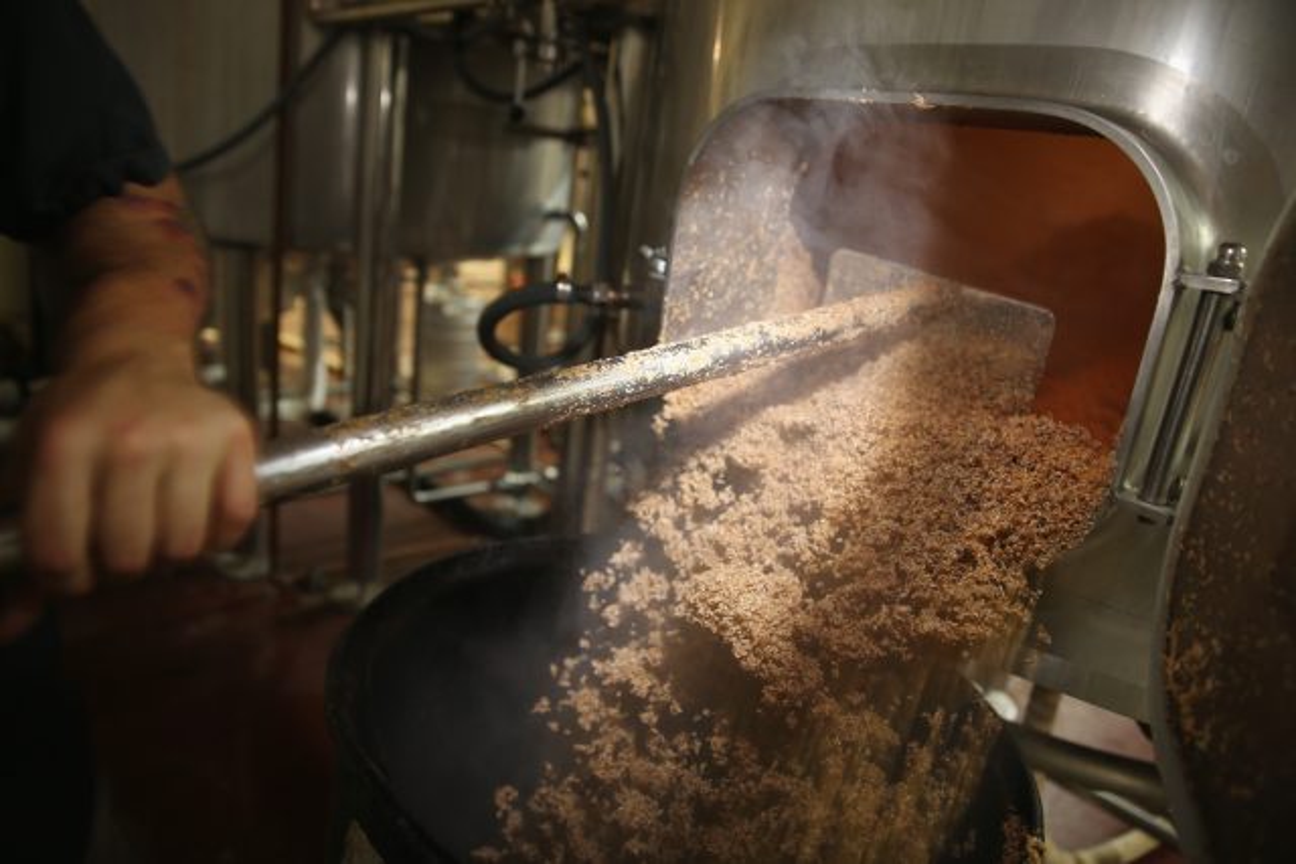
Looking at this picture, how long is the tank opening seen at column 964, row 221, in m? Digits only.
0.54
For this photo, is the tank opening seen at column 964, row 221 or the black rubber hose seen at column 266, row 110 closer to the camera?
tank opening
